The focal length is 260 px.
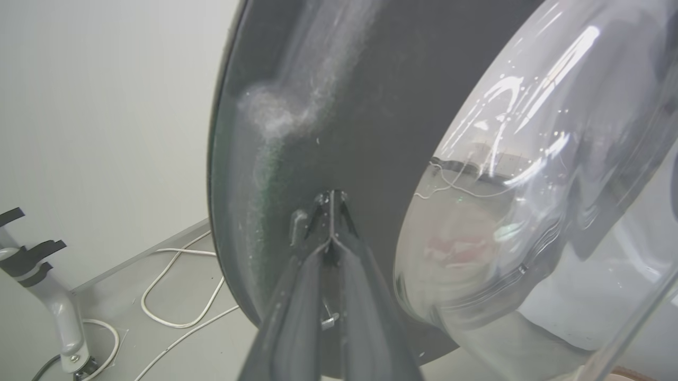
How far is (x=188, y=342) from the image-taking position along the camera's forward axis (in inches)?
23.62

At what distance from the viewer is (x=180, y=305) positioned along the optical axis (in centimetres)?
68.4

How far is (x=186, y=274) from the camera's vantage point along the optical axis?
2.535 feet

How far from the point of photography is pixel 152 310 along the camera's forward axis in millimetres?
676

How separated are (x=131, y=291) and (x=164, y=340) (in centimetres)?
22.5

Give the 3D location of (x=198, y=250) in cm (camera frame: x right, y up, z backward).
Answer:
(-45.0, -22.4, -85.3)

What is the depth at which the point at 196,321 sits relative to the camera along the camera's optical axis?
0.642 metres

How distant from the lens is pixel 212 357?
22.44 inches

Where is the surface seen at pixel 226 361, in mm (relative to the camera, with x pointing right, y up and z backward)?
(-238, -393, -563)

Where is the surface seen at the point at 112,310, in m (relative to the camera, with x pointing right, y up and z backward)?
(-0.600, -0.346, -0.678)

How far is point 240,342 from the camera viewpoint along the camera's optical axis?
59.2cm

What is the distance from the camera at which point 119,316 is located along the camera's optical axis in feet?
2.184

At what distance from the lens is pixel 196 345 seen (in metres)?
0.595
